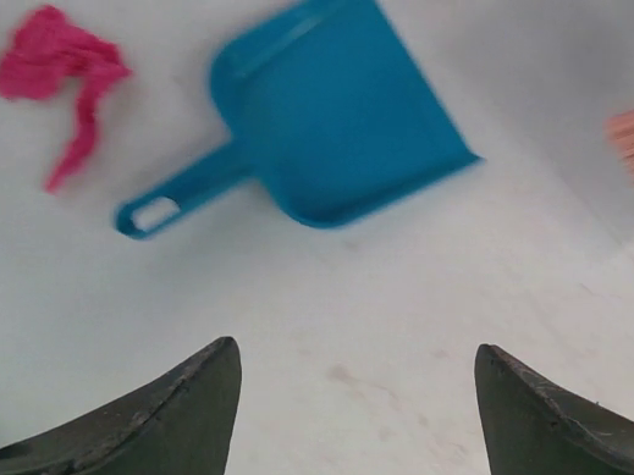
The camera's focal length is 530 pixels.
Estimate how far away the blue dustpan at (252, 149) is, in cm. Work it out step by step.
Actual size ≈ 18.2 cm
Endpoints: (116, 218), (417, 68)
Size in pixels = √((417 - 116)² + (218 - 68)²) = 336 px
Distance from the camera = focal length × actual size / size in pixels = 530 × 18.2 / 336 = 28.7 cm
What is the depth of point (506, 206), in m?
0.295
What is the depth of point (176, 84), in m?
0.292
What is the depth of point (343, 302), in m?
0.288
